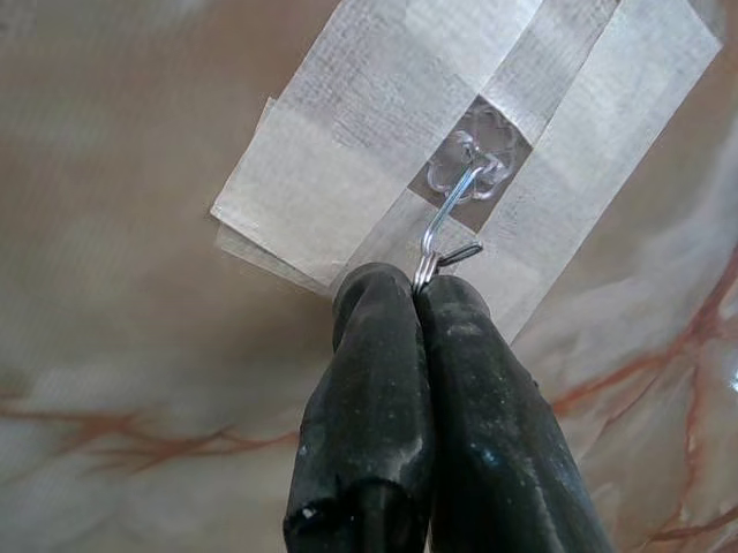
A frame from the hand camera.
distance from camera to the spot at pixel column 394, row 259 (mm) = 115
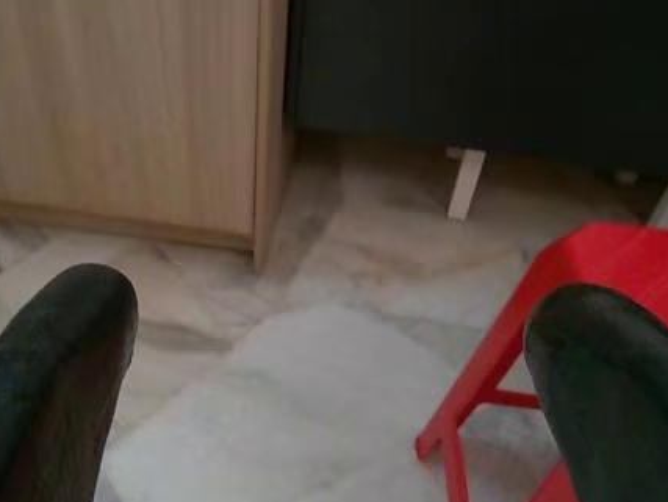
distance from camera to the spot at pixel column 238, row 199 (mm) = 1044
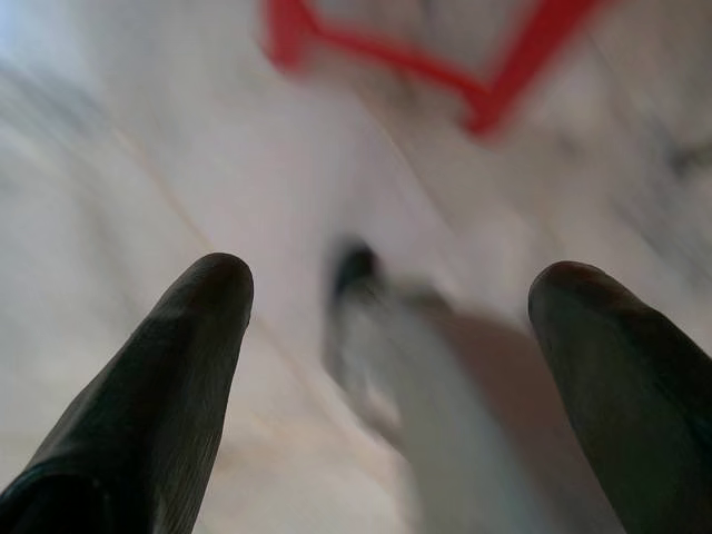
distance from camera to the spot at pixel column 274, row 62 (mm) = 591
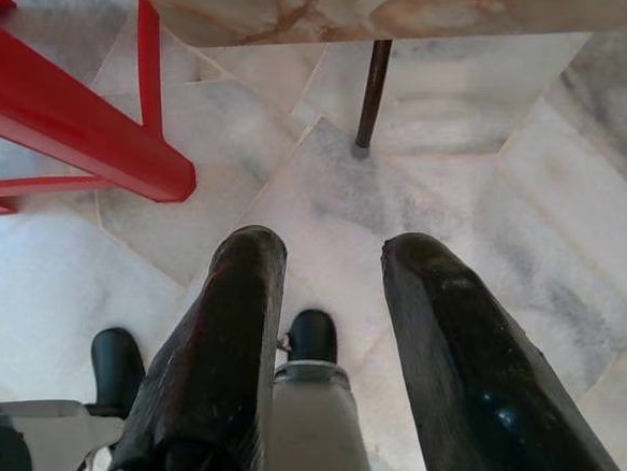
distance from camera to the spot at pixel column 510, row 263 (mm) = 654
